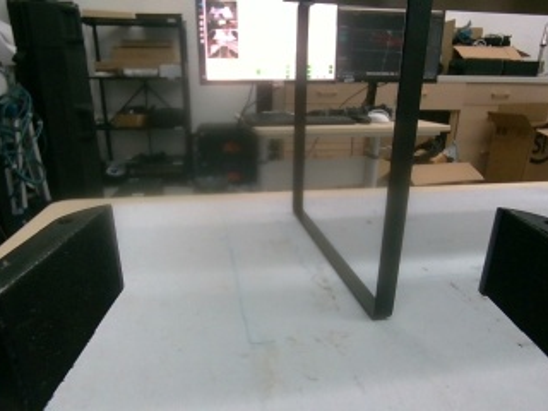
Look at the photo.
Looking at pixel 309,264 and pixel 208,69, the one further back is pixel 208,69.
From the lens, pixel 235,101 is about 3.10 metres away.
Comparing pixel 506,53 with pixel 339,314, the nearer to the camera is pixel 339,314.
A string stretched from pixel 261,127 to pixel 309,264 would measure 1.12 metres.
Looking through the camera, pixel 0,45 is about 1.77 metres away.
